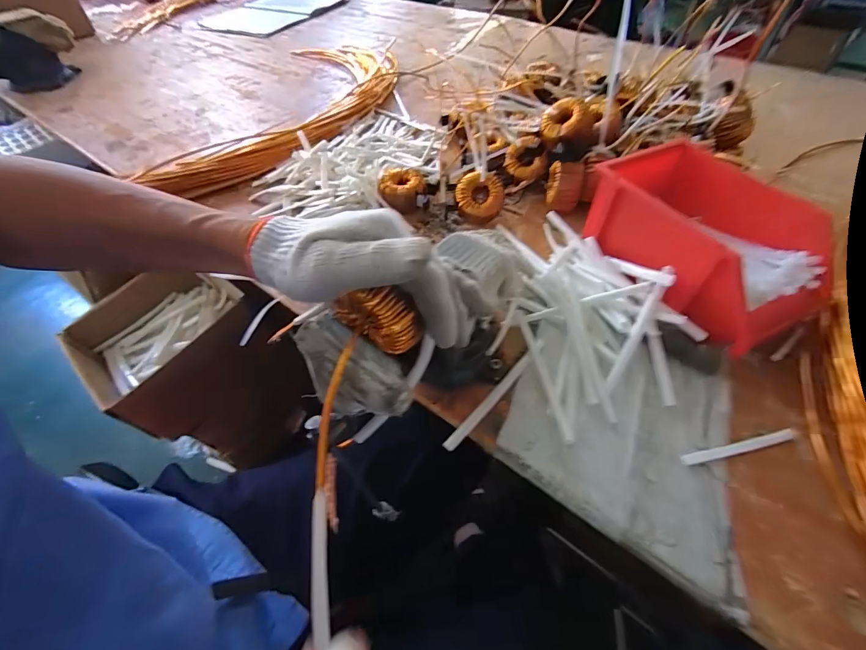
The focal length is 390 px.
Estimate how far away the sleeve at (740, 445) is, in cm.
35.9
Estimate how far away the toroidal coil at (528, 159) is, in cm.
61.5
